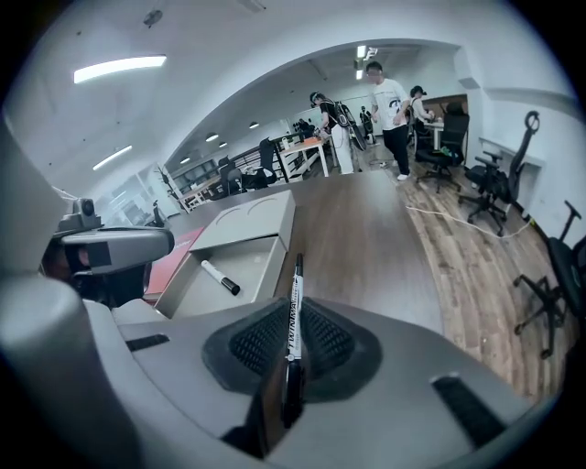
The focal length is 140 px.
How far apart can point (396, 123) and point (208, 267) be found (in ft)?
7.528

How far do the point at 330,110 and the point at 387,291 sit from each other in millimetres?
2215

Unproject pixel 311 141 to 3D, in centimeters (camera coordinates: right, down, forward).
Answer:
(25.7, -145.7, 198.2)

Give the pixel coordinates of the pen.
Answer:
(295, 288)

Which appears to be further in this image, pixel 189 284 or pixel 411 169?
pixel 411 169

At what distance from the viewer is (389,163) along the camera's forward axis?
2229 mm

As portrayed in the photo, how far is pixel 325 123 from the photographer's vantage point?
62.68 inches

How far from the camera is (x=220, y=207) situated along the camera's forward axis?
2.063 feet

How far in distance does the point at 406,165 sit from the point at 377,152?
186.8 centimetres

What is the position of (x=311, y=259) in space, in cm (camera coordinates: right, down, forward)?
(2.5, 4.3, 21.3)

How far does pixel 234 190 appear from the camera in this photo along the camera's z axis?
92.59 inches

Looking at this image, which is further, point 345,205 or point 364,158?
point 364,158

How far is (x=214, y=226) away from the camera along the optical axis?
324 mm

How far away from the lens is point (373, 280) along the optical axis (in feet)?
0.504

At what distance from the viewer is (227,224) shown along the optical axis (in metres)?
0.303

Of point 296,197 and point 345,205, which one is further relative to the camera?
point 296,197

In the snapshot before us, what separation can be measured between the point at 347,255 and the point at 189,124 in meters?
4.144

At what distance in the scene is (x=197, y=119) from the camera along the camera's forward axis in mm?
2135
